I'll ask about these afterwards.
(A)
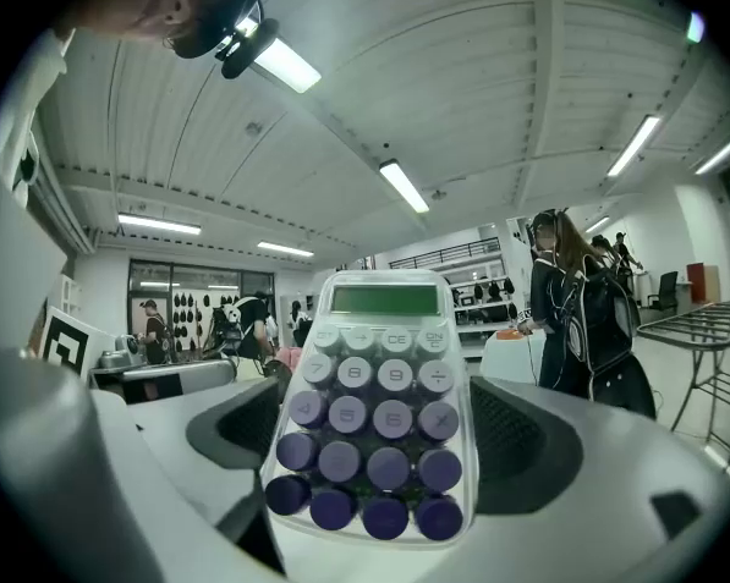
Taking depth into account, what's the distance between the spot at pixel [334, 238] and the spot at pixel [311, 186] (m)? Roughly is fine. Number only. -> 1.9
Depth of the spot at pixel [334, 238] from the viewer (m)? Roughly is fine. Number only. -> 4.2
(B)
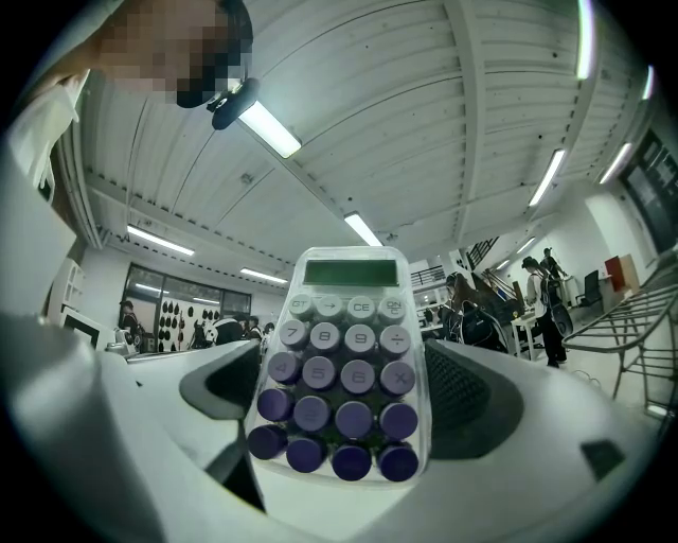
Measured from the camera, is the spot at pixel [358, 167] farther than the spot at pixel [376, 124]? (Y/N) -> Y
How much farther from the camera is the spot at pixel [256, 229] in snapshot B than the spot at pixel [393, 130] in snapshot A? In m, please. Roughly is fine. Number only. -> 1.0
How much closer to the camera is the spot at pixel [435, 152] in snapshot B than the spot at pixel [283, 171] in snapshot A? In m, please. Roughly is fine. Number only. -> 0.4
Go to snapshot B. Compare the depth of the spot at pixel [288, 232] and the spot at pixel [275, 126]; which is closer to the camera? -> spot at pixel [275, 126]
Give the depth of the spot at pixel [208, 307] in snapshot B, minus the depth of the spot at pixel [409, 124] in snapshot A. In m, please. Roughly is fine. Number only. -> 2.2
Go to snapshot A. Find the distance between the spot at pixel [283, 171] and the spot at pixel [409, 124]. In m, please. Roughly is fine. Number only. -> 1.5
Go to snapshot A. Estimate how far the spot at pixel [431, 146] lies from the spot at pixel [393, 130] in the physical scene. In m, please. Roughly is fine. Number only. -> 0.5
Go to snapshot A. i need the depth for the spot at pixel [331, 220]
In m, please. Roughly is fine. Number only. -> 3.3
